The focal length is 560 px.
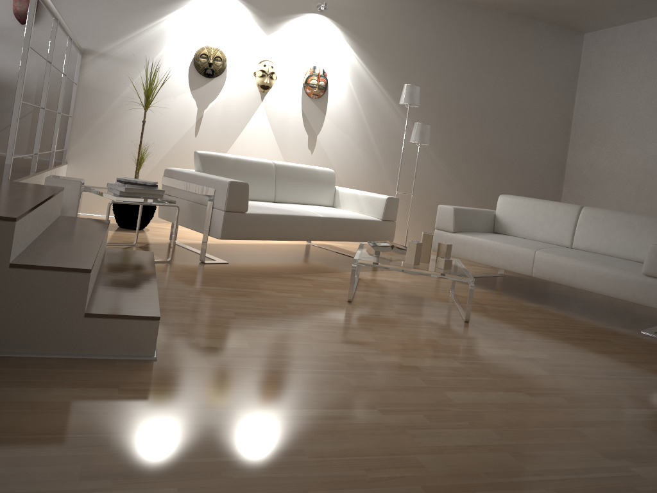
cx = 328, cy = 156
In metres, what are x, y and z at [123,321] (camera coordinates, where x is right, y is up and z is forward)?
(-0.71, -0.57, 1.96)

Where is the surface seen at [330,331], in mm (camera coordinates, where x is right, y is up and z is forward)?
(11, -819, 2631)

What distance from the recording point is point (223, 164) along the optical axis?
14.3 ft

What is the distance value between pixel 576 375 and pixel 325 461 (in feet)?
5.03

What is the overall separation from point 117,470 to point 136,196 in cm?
237

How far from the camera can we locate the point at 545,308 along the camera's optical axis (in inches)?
154

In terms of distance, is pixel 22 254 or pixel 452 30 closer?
pixel 22 254

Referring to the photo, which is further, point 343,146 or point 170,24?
point 343,146

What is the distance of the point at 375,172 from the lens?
604cm

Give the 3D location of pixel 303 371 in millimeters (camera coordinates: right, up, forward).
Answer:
(-92, -796, 2083)

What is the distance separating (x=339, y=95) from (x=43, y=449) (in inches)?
189

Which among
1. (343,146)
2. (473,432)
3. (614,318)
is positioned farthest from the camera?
(343,146)

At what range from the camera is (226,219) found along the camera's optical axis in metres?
3.66

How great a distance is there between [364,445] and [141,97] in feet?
14.2

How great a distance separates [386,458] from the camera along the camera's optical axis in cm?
154

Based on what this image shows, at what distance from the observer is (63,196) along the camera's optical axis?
10.3ft

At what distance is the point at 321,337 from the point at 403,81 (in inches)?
159

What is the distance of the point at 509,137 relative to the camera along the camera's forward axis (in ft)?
21.5

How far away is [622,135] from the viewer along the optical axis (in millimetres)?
6091

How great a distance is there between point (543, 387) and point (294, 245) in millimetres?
3070

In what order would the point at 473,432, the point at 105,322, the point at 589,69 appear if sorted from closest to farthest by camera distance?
1. the point at 473,432
2. the point at 105,322
3. the point at 589,69

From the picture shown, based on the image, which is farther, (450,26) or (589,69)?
(589,69)

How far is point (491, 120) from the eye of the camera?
255 inches
